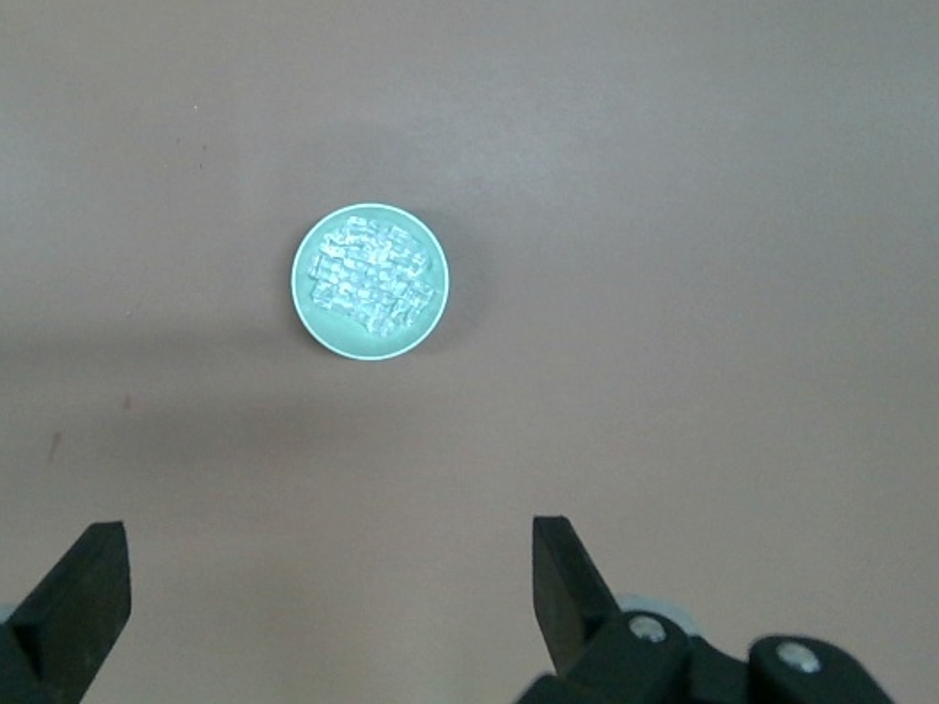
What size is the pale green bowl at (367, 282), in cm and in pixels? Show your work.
True span ≈ 13.7 cm
Edge pixels: (291, 282), (449, 282)
Apparent span = 449 - 291 = 158 px
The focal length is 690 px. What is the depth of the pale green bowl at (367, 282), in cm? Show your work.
Depth = focal length × true span / apparent span = 690 × 13.7 / 158 = 59.8 cm
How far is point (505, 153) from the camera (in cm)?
63.0
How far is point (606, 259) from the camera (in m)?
0.638
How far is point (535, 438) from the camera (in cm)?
65.4
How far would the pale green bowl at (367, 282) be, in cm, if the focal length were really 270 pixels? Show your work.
Depth = focal length × true span / apparent span = 270 × 13.7 / 158 = 23.4 cm
